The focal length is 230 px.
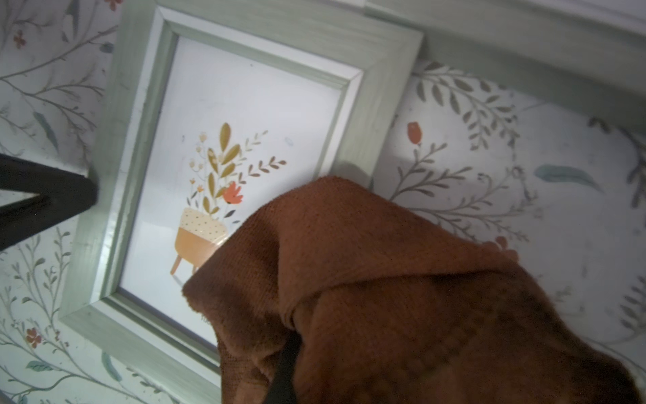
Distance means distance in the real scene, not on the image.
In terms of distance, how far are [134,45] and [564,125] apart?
213mm

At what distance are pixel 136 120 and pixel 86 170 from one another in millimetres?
59

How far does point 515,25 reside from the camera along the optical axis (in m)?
0.078

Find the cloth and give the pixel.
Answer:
(402,279)

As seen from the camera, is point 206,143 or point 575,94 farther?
point 206,143

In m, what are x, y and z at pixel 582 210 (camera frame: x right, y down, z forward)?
(0.107, 0.003, 0.096)

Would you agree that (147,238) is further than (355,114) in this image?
Yes

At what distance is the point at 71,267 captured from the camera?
0.146 meters

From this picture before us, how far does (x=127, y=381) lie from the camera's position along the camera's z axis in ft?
0.513

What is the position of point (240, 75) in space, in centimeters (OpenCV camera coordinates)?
(-4.3, -6.1, 11.5)

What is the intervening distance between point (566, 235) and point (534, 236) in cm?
1.1

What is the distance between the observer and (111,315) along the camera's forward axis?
145mm

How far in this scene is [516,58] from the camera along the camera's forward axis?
0.264 ft

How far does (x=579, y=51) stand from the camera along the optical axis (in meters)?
0.075

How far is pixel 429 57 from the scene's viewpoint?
99 millimetres

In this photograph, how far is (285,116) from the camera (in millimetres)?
113

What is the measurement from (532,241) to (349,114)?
0.095m

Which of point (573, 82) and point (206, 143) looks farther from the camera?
point (206, 143)
